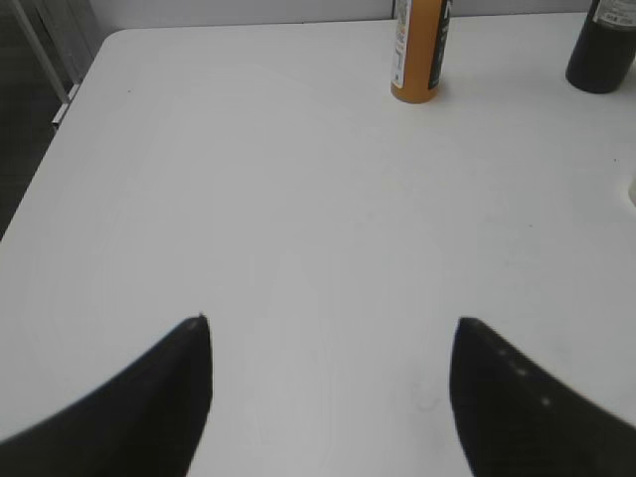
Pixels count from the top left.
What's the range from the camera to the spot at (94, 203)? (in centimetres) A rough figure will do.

About 44 centimetres

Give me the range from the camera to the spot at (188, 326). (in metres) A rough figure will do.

About 0.11 metres

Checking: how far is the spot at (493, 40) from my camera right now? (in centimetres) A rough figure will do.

About 61 centimetres

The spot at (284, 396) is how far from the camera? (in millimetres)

About 323 millimetres

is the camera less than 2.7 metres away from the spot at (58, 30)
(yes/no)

Yes

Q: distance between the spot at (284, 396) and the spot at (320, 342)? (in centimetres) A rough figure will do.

About 4 centimetres

